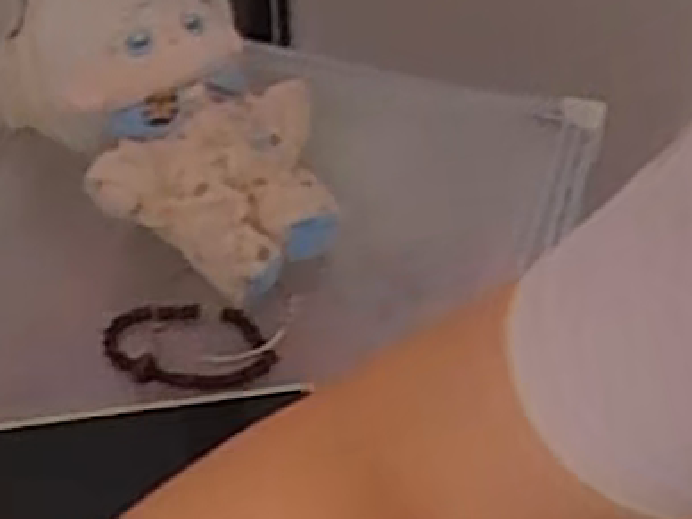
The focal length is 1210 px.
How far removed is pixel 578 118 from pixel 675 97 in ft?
0.971

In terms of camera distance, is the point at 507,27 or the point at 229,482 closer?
the point at 229,482

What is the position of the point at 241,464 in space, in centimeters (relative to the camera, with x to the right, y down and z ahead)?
(-3.3, 6.5, 38.3)

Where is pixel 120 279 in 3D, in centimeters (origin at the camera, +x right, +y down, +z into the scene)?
(-13.5, 1.2, 71.6)

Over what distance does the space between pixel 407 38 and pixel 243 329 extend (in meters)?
0.867

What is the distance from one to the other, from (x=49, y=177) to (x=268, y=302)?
15.9 centimetres

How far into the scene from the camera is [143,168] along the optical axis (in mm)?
591

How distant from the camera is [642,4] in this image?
2.967 feet

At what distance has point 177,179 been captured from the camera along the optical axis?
594mm

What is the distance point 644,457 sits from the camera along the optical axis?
0.966 ft

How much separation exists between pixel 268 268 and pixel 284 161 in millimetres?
66

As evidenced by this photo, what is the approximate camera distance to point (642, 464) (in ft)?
0.969

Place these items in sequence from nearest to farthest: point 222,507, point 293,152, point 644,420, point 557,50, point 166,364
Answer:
point 644,420 → point 222,507 → point 166,364 → point 293,152 → point 557,50

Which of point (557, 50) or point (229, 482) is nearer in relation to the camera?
point (229, 482)

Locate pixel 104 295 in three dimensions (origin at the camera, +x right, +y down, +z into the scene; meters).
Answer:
(-0.141, 0.021, 0.699)

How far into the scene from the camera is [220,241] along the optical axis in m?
0.590

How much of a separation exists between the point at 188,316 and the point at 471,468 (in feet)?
0.885

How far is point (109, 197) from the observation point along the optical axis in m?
0.587

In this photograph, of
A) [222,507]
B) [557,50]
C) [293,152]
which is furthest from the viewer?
[557,50]

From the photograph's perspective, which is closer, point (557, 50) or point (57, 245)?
point (57, 245)

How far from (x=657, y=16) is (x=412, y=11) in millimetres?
489

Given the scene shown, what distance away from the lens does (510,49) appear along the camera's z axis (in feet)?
4.965

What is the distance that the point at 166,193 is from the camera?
0.593 meters
